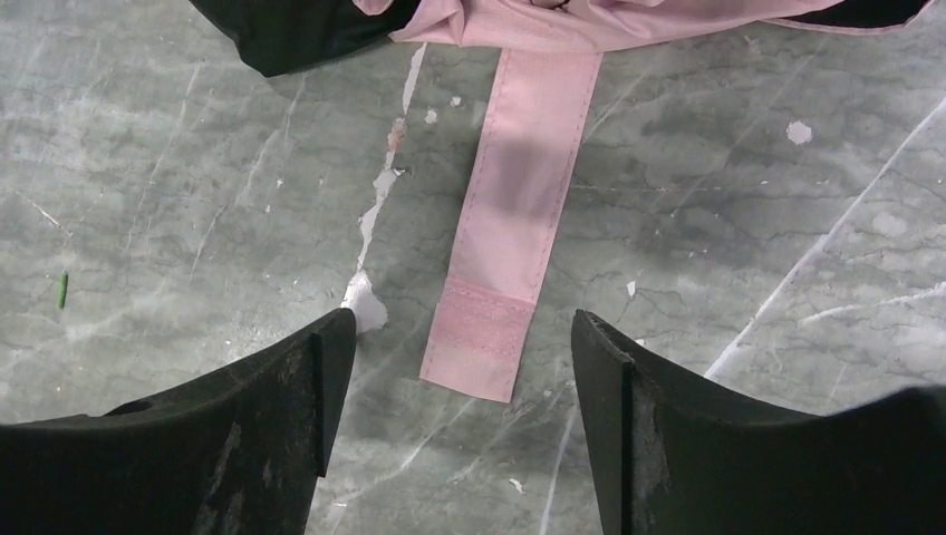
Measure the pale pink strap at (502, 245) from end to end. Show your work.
Actual size ≈ 10.8 cm
Endpoints: (465, 392), (551, 54)
Size in pixels = sqrt((551 - 465)^2 + (392 - 54)^2) = 349 px
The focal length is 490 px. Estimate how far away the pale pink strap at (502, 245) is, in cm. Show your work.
Distance from the camera = focal length * actual size / size in pixels = 490 * 10.8 / 349 = 15.2 cm
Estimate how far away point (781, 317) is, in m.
0.151
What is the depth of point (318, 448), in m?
0.116
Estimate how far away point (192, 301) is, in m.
0.157
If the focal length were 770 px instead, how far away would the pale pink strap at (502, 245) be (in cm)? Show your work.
Distance from the camera = focal length * actual size / size in pixels = 770 * 10.8 / 349 = 23.8 cm
